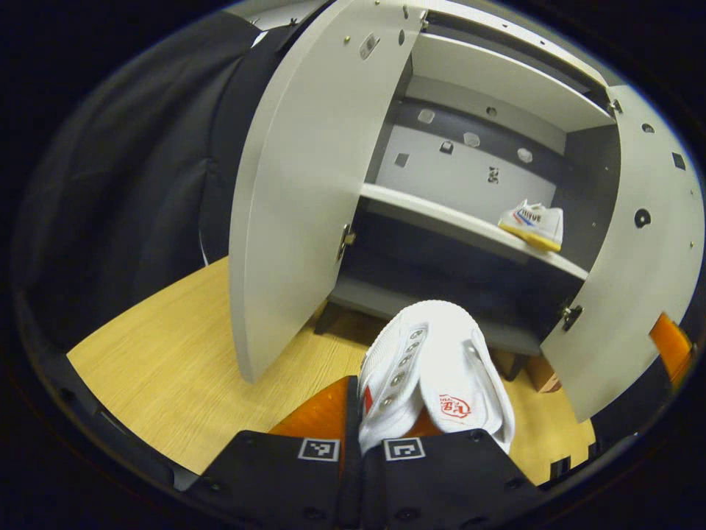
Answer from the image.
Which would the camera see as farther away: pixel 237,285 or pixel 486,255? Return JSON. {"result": "pixel 486,255"}
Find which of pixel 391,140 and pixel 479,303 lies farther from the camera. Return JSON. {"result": "pixel 391,140"}
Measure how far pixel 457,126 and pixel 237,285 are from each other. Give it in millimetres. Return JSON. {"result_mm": 659}
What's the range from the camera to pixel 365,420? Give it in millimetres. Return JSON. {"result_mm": 81}
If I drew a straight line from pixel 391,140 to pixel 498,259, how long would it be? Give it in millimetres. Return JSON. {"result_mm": 477}
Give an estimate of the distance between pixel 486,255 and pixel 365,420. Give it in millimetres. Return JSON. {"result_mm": 623}
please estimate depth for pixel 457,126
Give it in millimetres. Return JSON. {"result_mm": 485}
